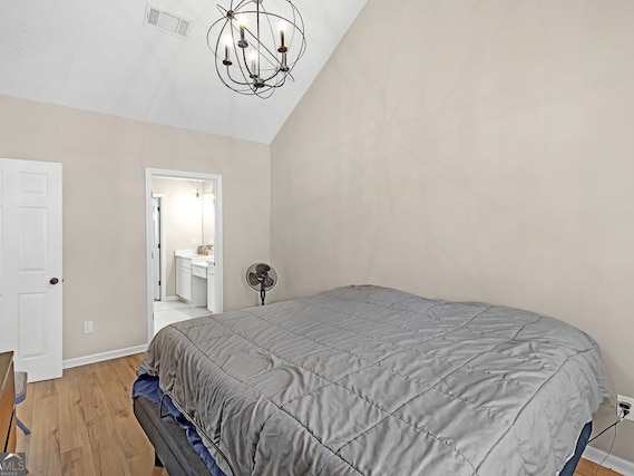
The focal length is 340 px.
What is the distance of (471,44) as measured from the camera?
2501 millimetres

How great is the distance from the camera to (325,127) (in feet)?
12.1

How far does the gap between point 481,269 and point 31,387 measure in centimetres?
371

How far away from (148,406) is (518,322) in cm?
204

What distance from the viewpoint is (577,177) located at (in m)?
2.03

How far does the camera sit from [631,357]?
1.88 meters

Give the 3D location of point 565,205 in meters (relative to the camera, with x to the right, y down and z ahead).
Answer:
(1.49, -0.19, 2.09)

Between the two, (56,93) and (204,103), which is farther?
(204,103)

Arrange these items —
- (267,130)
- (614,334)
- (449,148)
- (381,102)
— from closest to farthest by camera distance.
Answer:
(614,334) < (449,148) < (381,102) < (267,130)

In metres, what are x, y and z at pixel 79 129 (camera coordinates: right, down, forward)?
(-2.26, -1.03, 3.24)

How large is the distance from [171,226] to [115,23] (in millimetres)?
3905

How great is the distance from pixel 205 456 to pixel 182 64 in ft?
10.5

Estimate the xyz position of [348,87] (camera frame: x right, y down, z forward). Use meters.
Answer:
(0.31, -1.50, 3.45)

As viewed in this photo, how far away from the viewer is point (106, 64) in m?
2.95

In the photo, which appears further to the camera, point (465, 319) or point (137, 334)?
point (137, 334)

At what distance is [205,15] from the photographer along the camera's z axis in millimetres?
2858

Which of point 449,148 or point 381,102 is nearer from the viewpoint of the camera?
point 449,148

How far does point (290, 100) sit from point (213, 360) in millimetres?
3283

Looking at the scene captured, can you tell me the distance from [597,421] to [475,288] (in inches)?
38.5

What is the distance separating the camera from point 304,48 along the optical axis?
3468mm

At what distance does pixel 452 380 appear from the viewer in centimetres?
131

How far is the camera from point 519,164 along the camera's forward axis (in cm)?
228

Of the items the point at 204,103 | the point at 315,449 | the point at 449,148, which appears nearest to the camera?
the point at 315,449
